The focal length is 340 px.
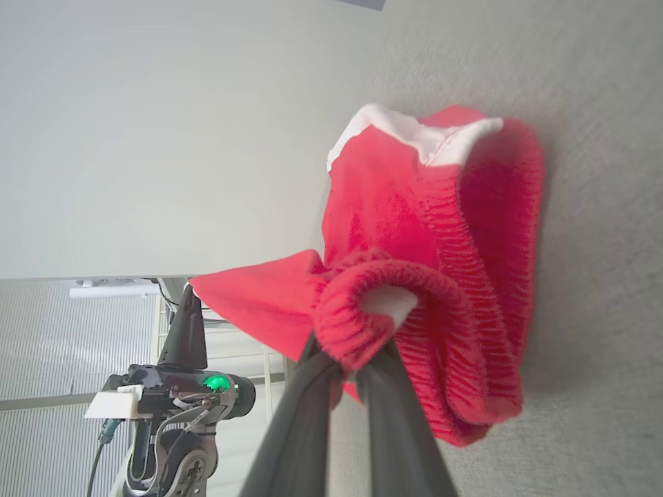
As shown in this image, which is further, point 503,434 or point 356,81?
point 356,81

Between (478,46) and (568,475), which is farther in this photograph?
(478,46)

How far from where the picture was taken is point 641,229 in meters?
0.09

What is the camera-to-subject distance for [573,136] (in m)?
0.12

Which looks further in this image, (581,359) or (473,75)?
(473,75)

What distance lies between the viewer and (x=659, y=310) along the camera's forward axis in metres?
0.09

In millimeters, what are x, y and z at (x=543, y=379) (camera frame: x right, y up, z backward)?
(81, -50, -125)

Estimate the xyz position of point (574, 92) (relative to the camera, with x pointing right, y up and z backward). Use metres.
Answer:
(0.088, 0.057, -0.116)

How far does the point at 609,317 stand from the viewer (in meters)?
0.10

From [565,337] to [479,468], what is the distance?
86 mm

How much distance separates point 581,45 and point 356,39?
0.49 metres

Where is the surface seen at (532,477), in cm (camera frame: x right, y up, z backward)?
(8.0, -9.2, -12.9)

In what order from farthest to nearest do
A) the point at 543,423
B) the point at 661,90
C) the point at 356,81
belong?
the point at 356,81 → the point at 543,423 → the point at 661,90

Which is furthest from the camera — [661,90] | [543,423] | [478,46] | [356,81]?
[356,81]

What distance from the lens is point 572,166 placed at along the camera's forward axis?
0.12 m

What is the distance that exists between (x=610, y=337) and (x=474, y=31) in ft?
0.54

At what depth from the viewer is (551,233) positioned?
123 millimetres

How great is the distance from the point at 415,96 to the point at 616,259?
0.18m

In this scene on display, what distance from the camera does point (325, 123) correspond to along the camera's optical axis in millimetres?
663

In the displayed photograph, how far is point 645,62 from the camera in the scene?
94mm

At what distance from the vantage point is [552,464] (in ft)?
0.40

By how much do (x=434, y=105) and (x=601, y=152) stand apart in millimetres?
124

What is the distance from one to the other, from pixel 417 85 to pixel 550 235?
16.1 cm
